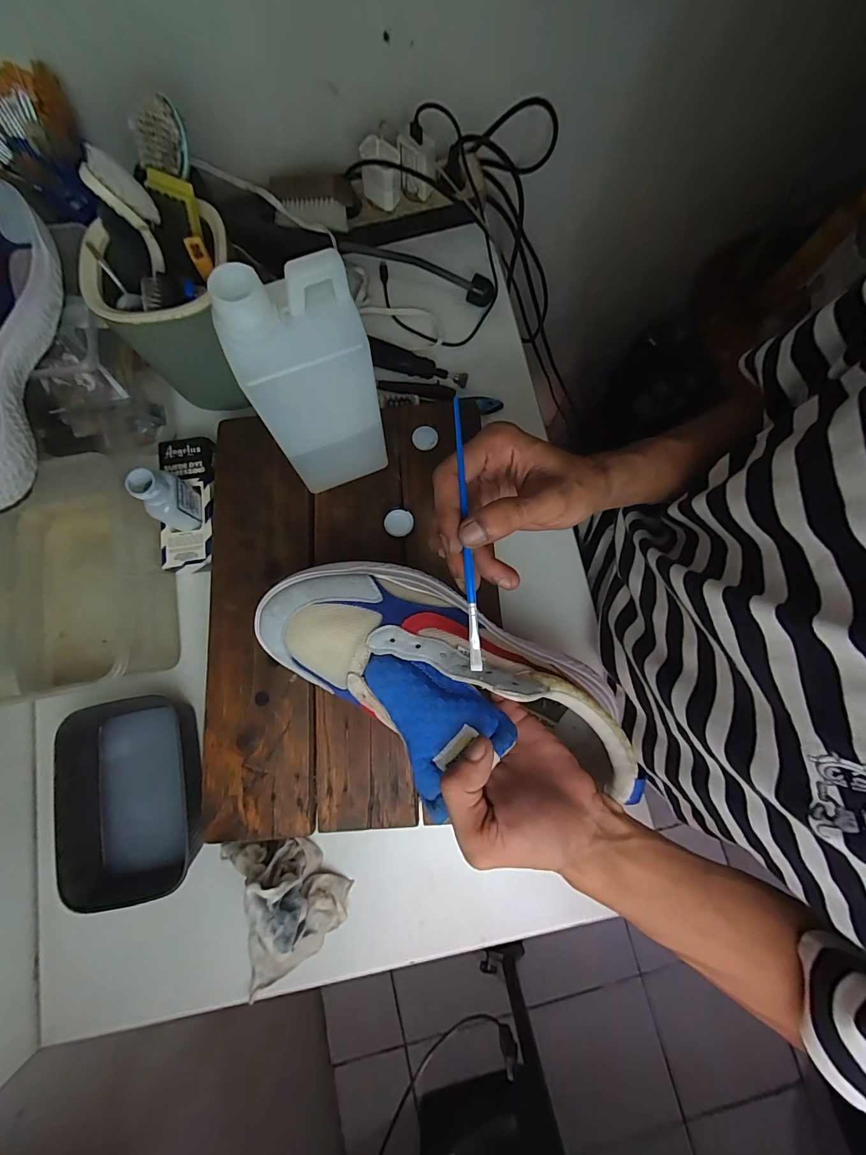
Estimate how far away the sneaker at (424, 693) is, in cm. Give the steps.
Opposite edges: (259, 603), (638, 800)
True span across the view: about 30.1 cm
Apparent span = sqrt((638 - 259)^2 + (800 - 603)^2) = 427 px
Focal length: about 420 px
Depth = focal length * true span / apparent span = 420 * 30.1 / 427 = 29.6 cm
